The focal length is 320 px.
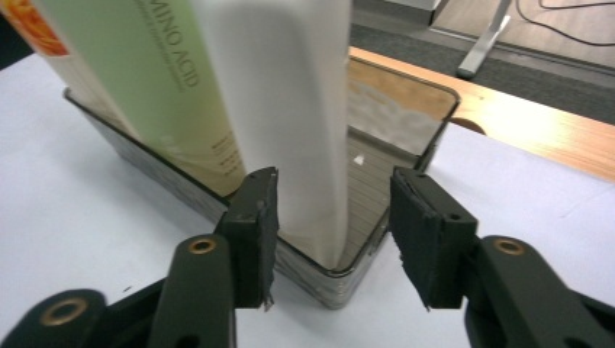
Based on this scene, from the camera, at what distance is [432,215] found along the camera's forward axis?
75mm

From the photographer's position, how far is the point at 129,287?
0.228 meters

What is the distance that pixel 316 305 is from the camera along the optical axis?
21.1 cm

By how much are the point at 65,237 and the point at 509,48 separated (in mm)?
1683

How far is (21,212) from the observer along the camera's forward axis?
275 mm

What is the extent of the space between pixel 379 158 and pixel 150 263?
203 millimetres

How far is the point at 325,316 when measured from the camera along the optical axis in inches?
8.12

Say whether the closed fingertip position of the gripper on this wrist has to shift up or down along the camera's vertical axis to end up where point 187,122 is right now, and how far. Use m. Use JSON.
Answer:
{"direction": "up", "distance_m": 0.038}

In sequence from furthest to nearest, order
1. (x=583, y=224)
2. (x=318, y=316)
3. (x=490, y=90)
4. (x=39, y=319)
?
(x=490, y=90)
(x=583, y=224)
(x=318, y=316)
(x=39, y=319)

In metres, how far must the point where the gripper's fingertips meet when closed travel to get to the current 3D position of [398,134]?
0.179

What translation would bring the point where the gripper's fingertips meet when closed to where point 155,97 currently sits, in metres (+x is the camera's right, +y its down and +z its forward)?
(-0.092, -0.048, 0.060)

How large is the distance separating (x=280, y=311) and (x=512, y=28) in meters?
1.771

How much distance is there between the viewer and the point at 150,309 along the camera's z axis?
0.064 meters

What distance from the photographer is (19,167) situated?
307 mm

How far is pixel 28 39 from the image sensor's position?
0.627 ft

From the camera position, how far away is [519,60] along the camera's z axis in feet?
4.366

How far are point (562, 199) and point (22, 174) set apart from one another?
474mm

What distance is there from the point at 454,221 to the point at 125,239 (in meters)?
0.257

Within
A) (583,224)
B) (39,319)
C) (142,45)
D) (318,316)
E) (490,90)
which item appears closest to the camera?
(39,319)

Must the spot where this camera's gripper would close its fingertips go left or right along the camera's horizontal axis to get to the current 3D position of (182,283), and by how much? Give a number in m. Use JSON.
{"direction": "left", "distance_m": 0.032}

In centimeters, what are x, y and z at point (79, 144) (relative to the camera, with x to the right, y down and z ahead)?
(-23.2, -3.0, 31.9)

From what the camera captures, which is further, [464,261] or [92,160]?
[92,160]

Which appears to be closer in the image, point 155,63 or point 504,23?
point 155,63

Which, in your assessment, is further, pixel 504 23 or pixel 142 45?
pixel 504 23

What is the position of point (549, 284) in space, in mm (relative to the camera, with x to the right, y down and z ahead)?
(44, 20, 57)

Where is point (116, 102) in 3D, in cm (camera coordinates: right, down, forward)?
(-10.7, -4.0, 17.7)

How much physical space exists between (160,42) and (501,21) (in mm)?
1647
